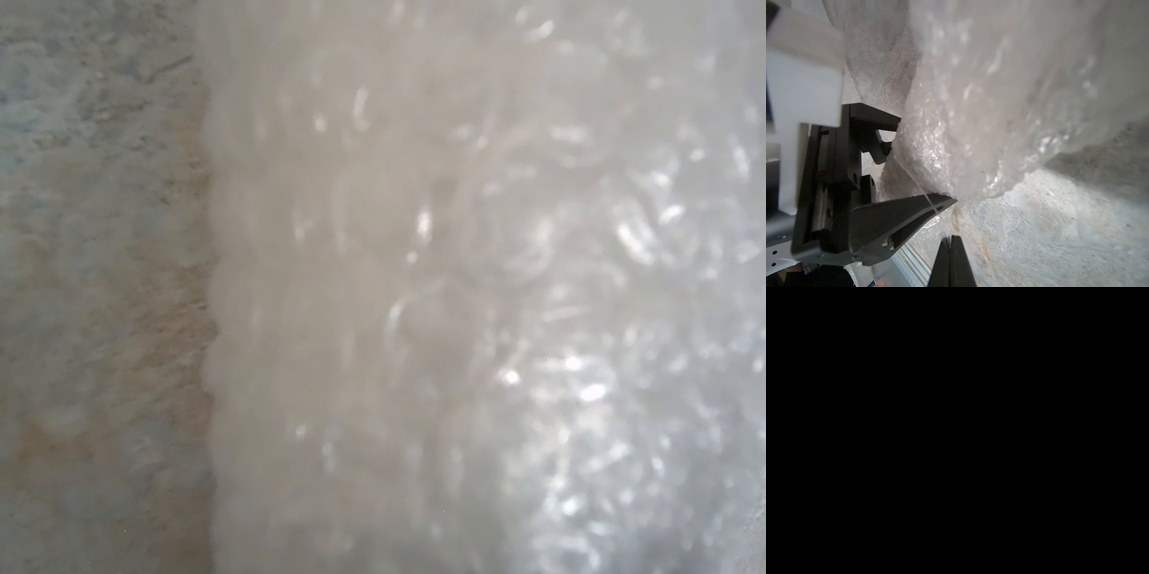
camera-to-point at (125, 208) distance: 0.08 m
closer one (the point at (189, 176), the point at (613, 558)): The point at (613, 558)
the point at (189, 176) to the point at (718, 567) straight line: 0.17 m
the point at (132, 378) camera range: 0.09 m
